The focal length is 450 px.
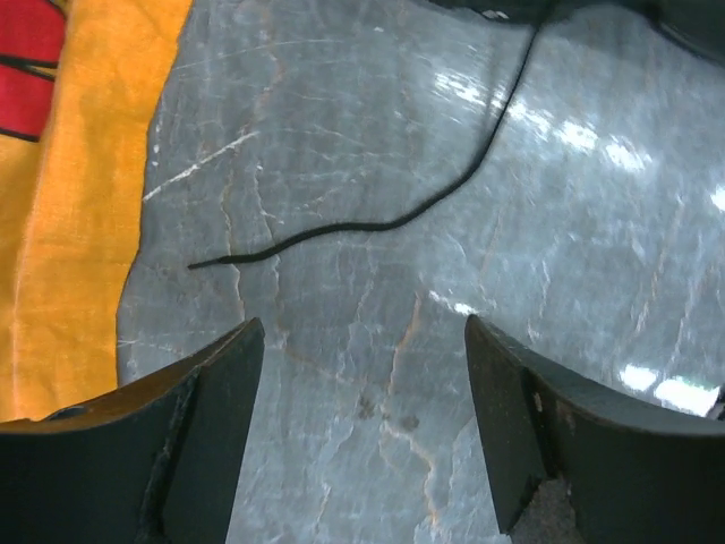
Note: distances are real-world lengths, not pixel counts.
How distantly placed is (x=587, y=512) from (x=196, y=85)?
0.737 ft

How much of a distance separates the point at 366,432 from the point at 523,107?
0.191 metres

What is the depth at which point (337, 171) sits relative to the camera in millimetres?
221

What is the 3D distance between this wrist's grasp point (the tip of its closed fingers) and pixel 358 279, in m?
0.085

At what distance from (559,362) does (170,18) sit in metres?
0.259

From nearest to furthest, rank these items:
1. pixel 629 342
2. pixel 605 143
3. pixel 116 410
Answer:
pixel 116 410 → pixel 605 143 → pixel 629 342

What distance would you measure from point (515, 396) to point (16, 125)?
0.616 feet

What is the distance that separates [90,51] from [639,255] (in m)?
0.274

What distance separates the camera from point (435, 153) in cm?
22.1

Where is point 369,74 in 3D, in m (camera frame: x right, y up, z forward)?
(0.000, 0.096, 0.212)

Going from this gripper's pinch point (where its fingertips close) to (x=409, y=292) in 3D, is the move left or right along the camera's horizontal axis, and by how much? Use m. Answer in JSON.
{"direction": "right", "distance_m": 0.023}

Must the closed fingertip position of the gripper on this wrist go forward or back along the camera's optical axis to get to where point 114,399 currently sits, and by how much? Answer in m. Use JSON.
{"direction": "back", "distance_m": 0.068}

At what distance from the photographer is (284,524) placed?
26.1 centimetres

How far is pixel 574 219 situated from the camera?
9.00 inches

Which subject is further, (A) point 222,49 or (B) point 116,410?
(A) point 222,49

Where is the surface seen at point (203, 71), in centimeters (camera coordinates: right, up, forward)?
(-7.9, 9.6, 21.0)

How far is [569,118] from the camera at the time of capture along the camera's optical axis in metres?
0.219

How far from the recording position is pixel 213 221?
0.224 metres

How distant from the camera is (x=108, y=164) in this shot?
19.7 cm

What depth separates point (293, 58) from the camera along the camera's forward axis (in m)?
0.210

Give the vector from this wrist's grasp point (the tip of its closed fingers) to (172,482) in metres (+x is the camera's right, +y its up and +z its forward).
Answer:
(-0.034, -0.020, -0.068)

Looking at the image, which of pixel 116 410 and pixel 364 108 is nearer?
pixel 116 410

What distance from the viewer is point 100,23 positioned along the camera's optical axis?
0.177 metres

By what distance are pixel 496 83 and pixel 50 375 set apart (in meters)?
0.254

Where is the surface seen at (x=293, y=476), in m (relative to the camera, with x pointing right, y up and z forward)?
(-0.043, -0.117, 0.255)

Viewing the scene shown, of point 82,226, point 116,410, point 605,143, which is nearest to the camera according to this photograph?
point 116,410
